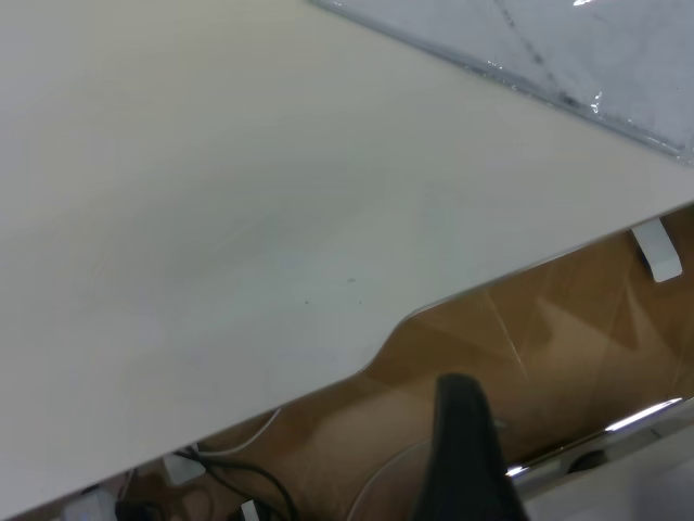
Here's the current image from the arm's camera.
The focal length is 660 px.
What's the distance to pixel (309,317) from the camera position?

~45.1 centimetres

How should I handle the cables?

Lift them gently and avoid pulling, since they may be plugged in or tangled.

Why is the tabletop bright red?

It isn't red; the tabletop is white.

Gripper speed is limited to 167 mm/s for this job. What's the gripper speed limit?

The gripper speed limit is 167 mm/s.

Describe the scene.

A large white surface with a curved step in its edge fills much of the view, with a clear, shiny flat sheet at the top right. Below it is a brown floor with black and white cables. A blurry dark shape sticks up from the bottom edge, next to a pale object at the bottom right.

